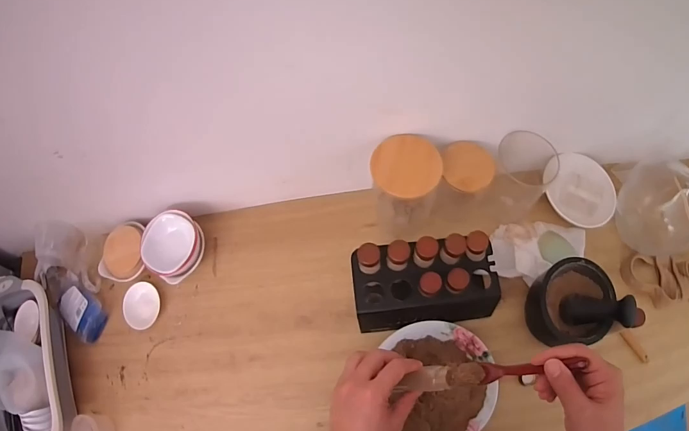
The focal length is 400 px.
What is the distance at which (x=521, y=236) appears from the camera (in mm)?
624

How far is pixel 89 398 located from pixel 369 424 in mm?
598

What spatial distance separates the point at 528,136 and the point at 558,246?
0.212 m

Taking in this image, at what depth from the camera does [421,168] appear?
1.719 feet

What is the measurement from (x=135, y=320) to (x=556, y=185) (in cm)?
81.3

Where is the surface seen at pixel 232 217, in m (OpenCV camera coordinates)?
(-0.207, 0.002, 0.710)

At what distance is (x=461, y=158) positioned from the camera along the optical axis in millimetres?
558

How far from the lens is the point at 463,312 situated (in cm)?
55.8

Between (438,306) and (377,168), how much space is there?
214 mm

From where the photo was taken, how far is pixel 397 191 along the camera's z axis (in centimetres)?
52.1

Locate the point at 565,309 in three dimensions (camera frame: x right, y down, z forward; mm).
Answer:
(333, 141, 518)

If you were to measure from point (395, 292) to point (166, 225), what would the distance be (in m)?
0.402

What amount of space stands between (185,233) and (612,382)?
0.626 meters

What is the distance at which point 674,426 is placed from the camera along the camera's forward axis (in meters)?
0.907

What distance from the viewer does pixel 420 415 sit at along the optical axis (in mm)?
501

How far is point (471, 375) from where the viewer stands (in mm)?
376

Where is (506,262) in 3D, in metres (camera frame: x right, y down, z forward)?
(0.275, 0.078, 0.627)

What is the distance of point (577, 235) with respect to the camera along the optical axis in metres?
0.625
